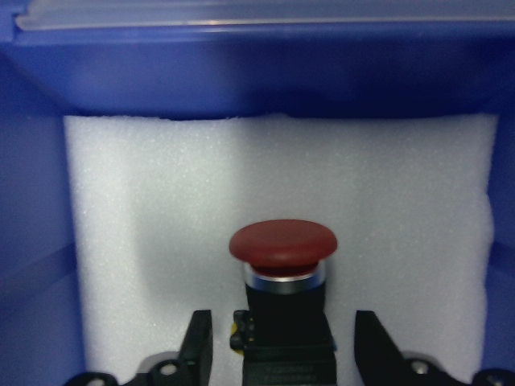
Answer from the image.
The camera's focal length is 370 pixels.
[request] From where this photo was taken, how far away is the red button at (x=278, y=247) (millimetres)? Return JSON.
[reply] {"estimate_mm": 121}
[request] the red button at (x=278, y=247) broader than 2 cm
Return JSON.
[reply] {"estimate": true}
